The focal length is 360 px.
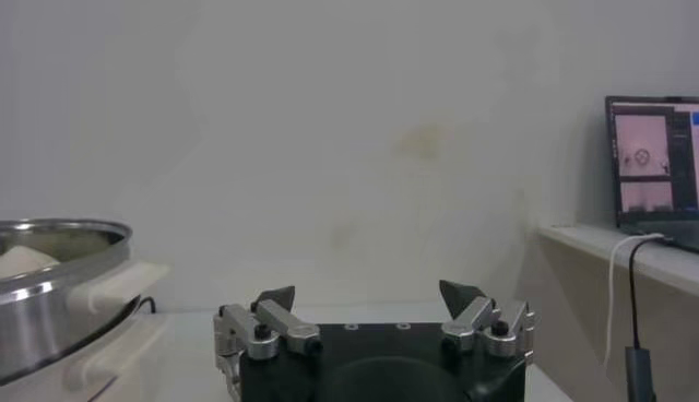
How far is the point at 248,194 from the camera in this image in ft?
2.208

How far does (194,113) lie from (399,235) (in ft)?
1.451

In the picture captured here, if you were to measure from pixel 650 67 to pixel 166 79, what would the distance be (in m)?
0.927

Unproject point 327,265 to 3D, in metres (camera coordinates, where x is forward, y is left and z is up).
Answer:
(0.705, 0.049, -0.114)

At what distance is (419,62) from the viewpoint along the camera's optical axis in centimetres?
66.3

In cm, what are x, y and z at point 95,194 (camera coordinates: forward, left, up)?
(64.8, 46.7, 2.3)

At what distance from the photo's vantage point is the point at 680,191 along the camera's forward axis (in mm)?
683

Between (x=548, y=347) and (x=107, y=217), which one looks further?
(x=548, y=347)

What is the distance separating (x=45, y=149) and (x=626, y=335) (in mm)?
1204

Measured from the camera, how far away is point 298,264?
0.700 m

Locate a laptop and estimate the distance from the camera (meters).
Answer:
(656, 164), 0.682 meters

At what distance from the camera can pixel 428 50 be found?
2.171 feet

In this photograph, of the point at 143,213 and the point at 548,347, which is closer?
the point at 143,213

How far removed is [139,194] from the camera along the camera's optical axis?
25.82 inches

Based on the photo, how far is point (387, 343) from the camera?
151 mm

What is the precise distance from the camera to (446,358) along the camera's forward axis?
0.142 metres

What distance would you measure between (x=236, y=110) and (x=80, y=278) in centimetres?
42.2
